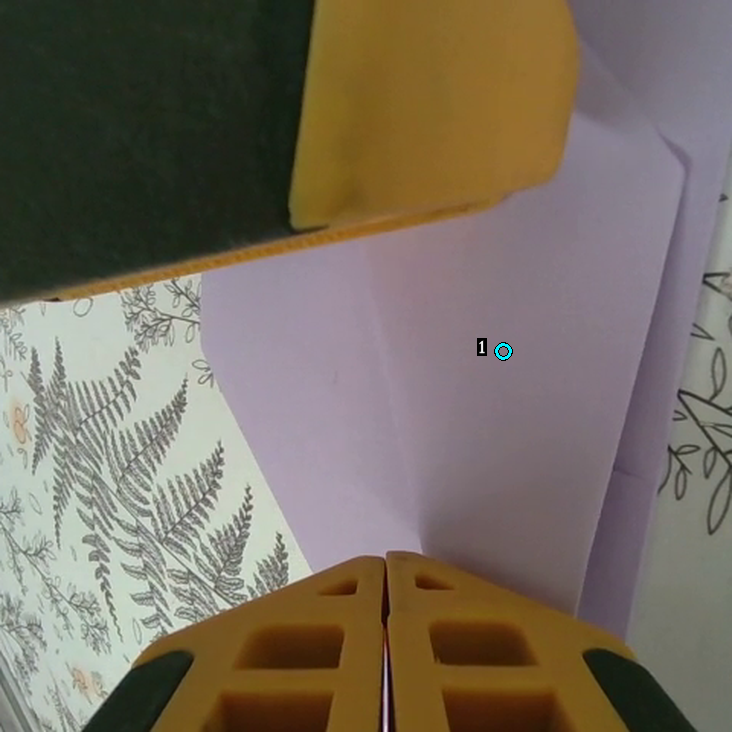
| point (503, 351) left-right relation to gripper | right |
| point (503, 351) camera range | 0.090 metres |
